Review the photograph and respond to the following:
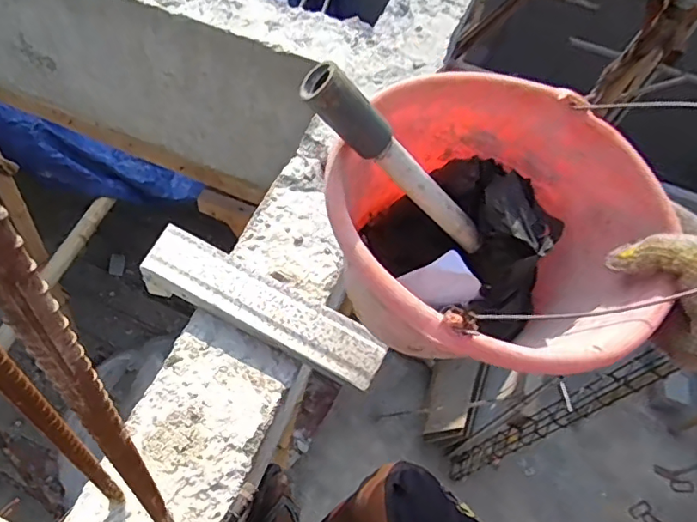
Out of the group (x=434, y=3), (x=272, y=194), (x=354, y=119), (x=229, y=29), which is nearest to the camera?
(x=354, y=119)

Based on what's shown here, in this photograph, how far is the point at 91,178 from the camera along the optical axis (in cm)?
230.9

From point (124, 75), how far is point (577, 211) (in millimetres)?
994

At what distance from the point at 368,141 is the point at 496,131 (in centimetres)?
14.1

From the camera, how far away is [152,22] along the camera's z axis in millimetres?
1009

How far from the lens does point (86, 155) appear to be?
2305mm

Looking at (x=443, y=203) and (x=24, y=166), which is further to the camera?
(x=24, y=166)

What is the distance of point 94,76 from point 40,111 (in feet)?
0.95

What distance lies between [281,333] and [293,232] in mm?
184

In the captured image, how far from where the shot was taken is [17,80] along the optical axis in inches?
49.14

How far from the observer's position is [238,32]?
3.236 feet

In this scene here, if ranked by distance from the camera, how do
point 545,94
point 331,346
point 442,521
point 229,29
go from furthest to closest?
point 229,29 > point 331,346 > point 442,521 > point 545,94

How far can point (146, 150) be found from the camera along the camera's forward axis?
4.267 feet

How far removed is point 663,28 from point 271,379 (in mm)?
2436

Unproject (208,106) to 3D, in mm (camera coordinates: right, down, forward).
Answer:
(-301, -321, 1119)

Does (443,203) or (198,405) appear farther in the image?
(198,405)

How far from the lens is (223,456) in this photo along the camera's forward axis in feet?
1.77

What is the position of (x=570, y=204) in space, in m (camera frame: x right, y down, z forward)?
(0.182, -0.043, 0.497)

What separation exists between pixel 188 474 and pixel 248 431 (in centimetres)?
8.2

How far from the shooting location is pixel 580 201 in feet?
1.61

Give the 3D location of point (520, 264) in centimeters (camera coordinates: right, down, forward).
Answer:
(13.1, 0.7, 44.9)

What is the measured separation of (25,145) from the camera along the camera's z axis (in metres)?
2.08
